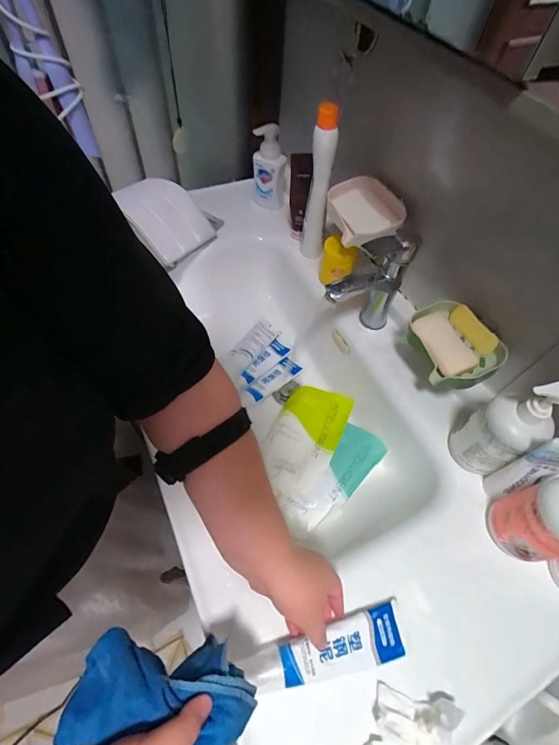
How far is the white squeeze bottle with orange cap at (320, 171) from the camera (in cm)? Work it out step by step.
Edge pixels: (329, 101), (311, 259)
Physical span ≈ 27.6 cm
Span in pixels = √((329 − 311)² + (259 − 101)²) = 159 px
Focal length ≈ 350 px
Depth = focal length × physical span / span in pixels = 350 × 27.6 / 159 = 60.8 cm
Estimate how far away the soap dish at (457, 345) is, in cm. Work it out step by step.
Edge pixels: (433, 303), (475, 385)
Physical span ≈ 13.3 cm
Span in pixels = √((475 − 433)² + (385 − 303)²) = 92 px
Depth = focal length × physical span / span in pixels = 350 × 13.3 / 92 = 50.6 cm
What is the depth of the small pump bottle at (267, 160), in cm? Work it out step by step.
Edge pixels: (269, 123), (269, 208)
Physical span ≈ 17.8 cm
Span in pixels = 208 − 123 = 85 px
Depth = focal length × physical span / span in pixels = 350 × 17.8 / 85 = 73.3 cm
